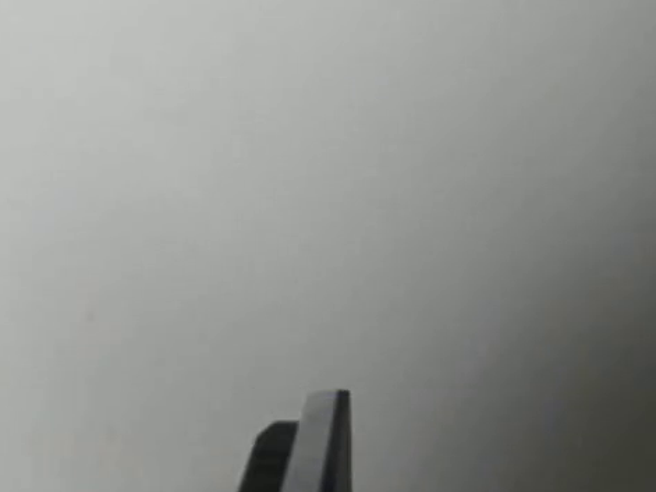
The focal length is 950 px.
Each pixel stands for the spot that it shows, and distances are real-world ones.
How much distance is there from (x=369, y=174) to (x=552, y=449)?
0.141 meters

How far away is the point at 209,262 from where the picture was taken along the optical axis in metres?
0.270

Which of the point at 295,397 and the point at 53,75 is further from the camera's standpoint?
the point at 295,397

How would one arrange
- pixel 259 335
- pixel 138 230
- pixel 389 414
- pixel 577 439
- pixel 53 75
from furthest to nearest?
pixel 577 439 → pixel 389 414 → pixel 259 335 → pixel 138 230 → pixel 53 75

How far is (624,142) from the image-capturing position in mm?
299

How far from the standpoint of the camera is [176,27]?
0.790 ft

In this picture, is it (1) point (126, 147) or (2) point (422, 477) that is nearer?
(1) point (126, 147)

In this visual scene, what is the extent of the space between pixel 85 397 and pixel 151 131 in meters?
0.081

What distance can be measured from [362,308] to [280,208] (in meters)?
0.045

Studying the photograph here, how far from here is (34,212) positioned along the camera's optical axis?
0.816 feet

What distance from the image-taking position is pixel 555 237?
1.006 feet

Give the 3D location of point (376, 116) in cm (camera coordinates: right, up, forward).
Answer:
(1.4, 3.6, 26.8)

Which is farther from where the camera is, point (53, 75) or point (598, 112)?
point (598, 112)

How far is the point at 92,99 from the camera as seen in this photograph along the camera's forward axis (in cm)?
24.2

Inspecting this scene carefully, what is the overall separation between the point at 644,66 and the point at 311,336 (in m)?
0.132

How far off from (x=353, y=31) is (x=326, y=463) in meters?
0.150

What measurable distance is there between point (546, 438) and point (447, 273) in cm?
8.9

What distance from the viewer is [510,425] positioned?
1.103 ft

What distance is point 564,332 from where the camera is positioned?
32.5cm

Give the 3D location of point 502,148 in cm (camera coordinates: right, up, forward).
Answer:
(5.3, 2.9, 28.6)

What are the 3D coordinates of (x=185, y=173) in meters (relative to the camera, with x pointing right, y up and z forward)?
(-0.037, 0.019, 0.257)

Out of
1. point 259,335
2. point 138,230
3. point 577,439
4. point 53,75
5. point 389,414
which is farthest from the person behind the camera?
point 577,439

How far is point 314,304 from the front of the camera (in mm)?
287
